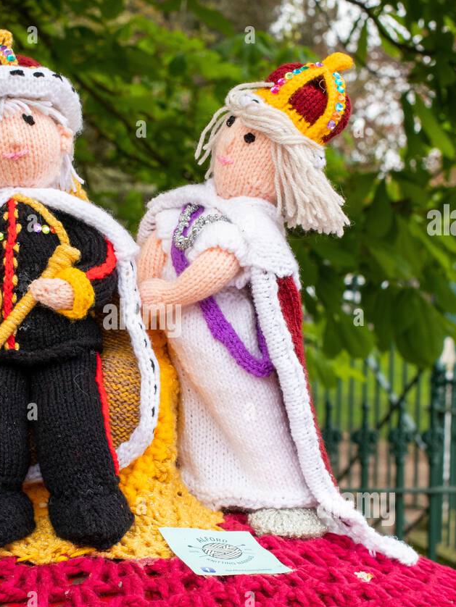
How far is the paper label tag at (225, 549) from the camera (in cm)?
95.8
